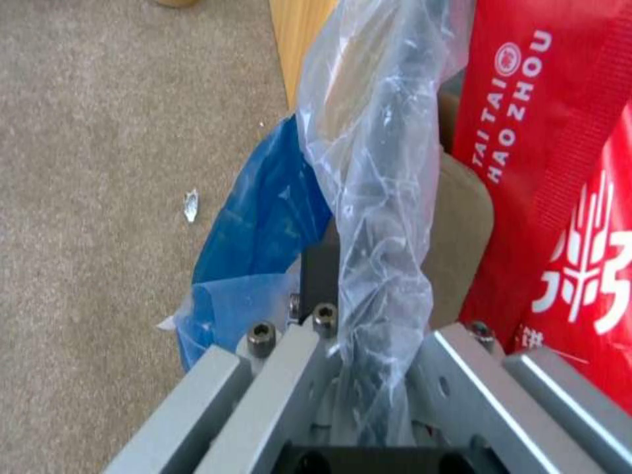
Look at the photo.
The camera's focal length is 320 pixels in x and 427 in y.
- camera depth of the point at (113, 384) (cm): 36.4
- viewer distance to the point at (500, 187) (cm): 11.5
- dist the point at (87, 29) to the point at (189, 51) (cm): 15.2
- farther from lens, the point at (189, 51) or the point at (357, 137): point at (189, 51)
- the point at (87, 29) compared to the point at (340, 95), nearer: point at (340, 95)
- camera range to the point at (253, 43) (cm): 57.6
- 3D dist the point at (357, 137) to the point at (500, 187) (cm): 5.4
